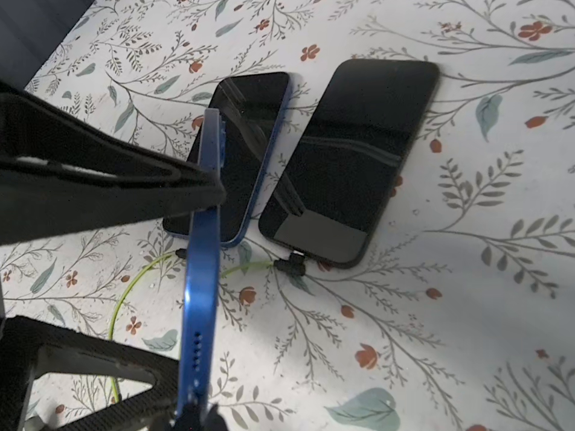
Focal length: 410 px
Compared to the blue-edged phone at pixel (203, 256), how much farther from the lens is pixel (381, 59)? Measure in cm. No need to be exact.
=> about 23 cm
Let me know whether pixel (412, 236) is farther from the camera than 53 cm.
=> no
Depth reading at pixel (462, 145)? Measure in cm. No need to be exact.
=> about 28 cm
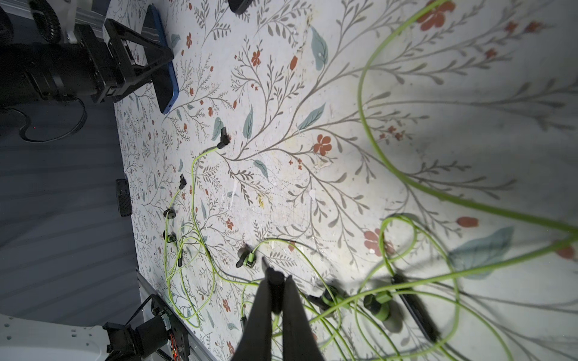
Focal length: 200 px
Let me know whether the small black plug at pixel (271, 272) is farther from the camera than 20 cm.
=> no
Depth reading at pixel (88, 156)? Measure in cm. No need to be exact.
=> about 60 cm
